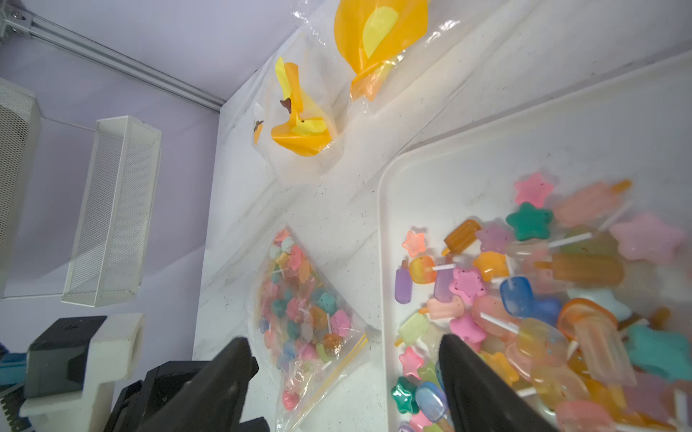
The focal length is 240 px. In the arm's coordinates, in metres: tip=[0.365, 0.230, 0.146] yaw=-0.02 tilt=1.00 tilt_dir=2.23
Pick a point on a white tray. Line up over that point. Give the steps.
White tray: pixel (613, 132)
Where the gripper would land: (457, 317)
Error right in the picture ~ 0.096 m
Error up in the picture ~ 0.101 m
Picture right, in the arm's axes = (cos(yaw), sin(yaw)) = (cos(-0.02), sin(-0.02)) = (1.000, -0.020)
Picture up, in the arm's axes = (-sin(yaw), cos(yaw)) = (0.020, 1.000)
Move = error right * picture right + error up * picture up = 0.096 * (1.000, -0.020) + 0.101 * (0.020, 1.000) = (0.098, 0.099) m
Target = tip + move = (0.365, 0.230) + (0.098, 0.099) = (0.463, 0.329) m
Distance to move = sqrt(0.098**2 + 0.099**2) = 0.139 m
Lined up before the move (within 0.02 m)? 0.139 >= 0.02, so no
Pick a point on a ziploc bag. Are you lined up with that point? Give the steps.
Ziploc bag: pixel (313, 332)
Where the gripper would land: (457, 317)
Error right in the picture ~ -0.160 m
Error up in the picture ~ -0.031 m
Picture right, in the arm's axes = (cos(yaw), sin(yaw)) = (cos(-0.02), sin(-0.02)) = (1.000, -0.020)
Picture up, in the arm's axes = (-sin(yaw), cos(yaw)) = (0.020, 1.000)
Move = error right * picture right + error up * picture up = -0.160 * (1.000, -0.020) + (-0.031) * (0.020, 1.000) = (-0.161, -0.028) m
Target = tip + move = (0.365, 0.230) + (-0.161, -0.028) = (0.204, 0.202) m
Distance to move = sqrt((-0.161)**2 + (-0.028)**2) = 0.163 m
Lined up (within 0.02 m)? 0.163 >= 0.02, so no
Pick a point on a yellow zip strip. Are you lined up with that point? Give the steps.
Yellow zip strip: pixel (361, 344)
Where the gripper would land: (457, 317)
Error right in the picture ~ -0.101 m
Error up in the picture ~ -0.036 m
Picture right, in the arm's axes = (cos(yaw), sin(yaw)) = (cos(-0.02), sin(-0.02)) = (1.000, -0.020)
Picture up, in the arm's axes = (-sin(yaw), cos(yaw)) = (0.020, 1.000)
Move = error right * picture right + error up * picture up = -0.101 * (1.000, -0.020) + (-0.036) * (0.020, 1.000) = (-0.102, -0.034) m
Target = tip + move = (0.365, 0.230) + (-0.102, -0.034) = (0.263, 0.196) m
Distance to move = sqrt((-0.102)**2 + (-0.034)**2) = 0.108 m
Lined up (within 0.02 m)? 0.108 >= 0.02, so no
